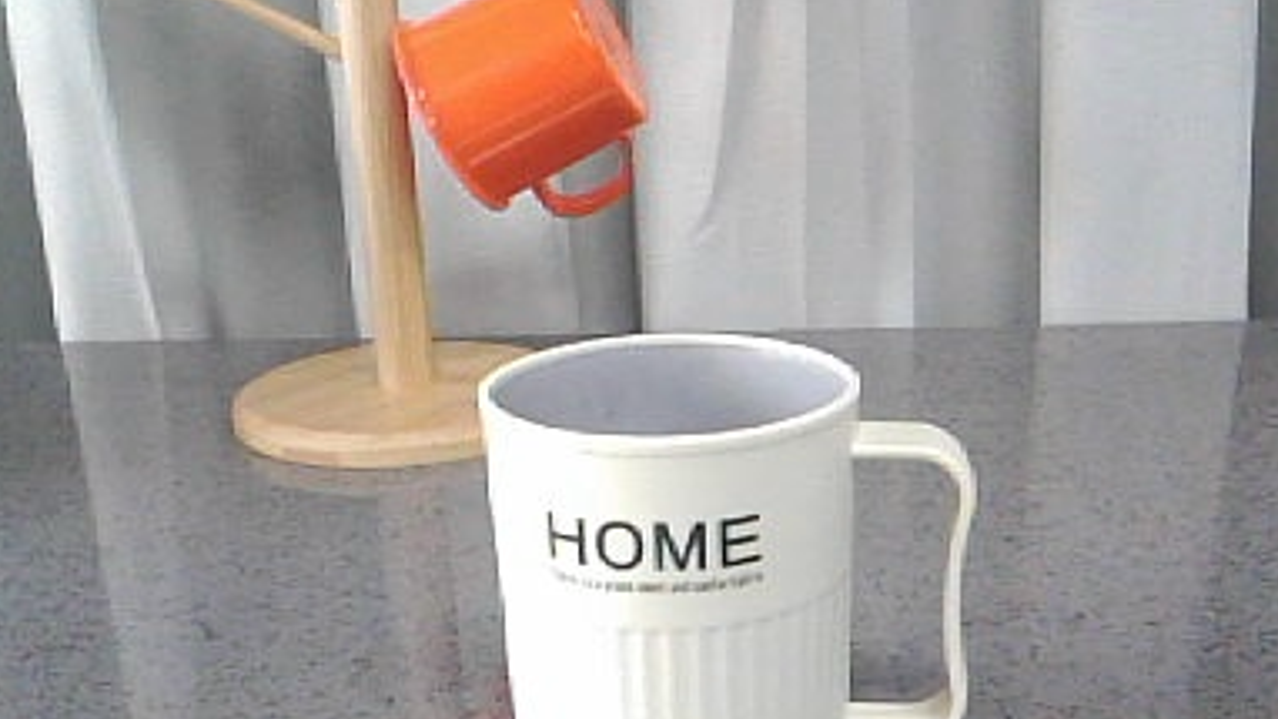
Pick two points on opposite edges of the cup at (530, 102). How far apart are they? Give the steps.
Physical span ≈ 7.4 cm
Opposite edges: (439, 143), (629, 59)
Span in pixels = √((629 - 439)² + (143 - 59)²) = 208 px
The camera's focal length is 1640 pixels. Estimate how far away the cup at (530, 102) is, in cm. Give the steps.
Depth = focal length · physical span / span in pixels = 1640 · 7.4 / 208 = 58.3 cm
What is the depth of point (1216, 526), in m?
0.527
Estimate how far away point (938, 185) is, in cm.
74.7
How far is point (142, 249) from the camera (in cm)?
74.6
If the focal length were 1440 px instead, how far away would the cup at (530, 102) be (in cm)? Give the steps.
Depth = focal length · physical span / span in pixels = 1440 · 7.4 / 208 = 51.2 cm
